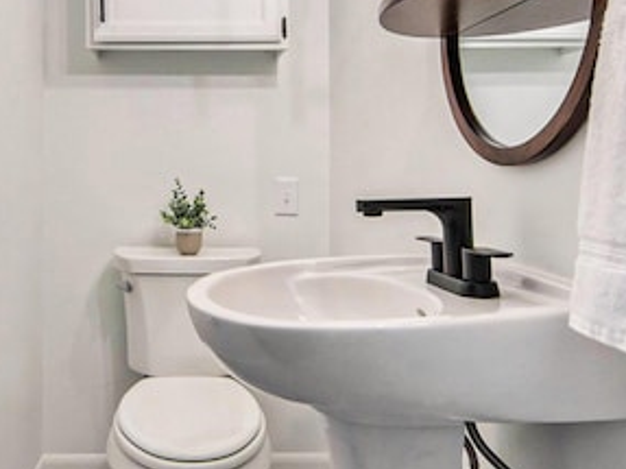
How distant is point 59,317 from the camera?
1929 mm

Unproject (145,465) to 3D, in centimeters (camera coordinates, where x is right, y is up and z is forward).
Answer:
(-37, -49, 131)

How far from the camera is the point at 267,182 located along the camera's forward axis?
203 centimetres

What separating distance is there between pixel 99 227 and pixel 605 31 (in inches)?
64.9

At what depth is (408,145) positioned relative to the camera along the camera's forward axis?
4.65ft

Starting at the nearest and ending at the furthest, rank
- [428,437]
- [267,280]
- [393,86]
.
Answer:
[428,437] < [267,280] < [393,86]

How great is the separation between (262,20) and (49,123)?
793 mm

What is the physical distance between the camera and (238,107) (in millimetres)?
1967

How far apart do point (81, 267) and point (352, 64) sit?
1.10 meters

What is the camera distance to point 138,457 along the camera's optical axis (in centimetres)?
131

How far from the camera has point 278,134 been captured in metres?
2.02

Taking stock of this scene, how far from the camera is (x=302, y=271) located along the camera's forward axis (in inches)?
44.2

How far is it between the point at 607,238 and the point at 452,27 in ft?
1.94

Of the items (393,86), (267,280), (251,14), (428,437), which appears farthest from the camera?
(251,14)

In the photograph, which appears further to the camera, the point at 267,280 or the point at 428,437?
the point at 267,280

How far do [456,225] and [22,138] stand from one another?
126 cm

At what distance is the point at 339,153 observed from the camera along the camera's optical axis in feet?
6.42

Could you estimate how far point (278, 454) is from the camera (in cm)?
210

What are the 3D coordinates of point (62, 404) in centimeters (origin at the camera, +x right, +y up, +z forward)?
(-85, -57, 198)

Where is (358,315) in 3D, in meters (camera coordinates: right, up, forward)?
(0.07, -0.13, 1.11)

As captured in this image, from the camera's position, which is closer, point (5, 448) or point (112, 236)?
point (5, 448)

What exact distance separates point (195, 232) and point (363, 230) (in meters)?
0.52

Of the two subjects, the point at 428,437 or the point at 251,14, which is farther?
the point at 251,14
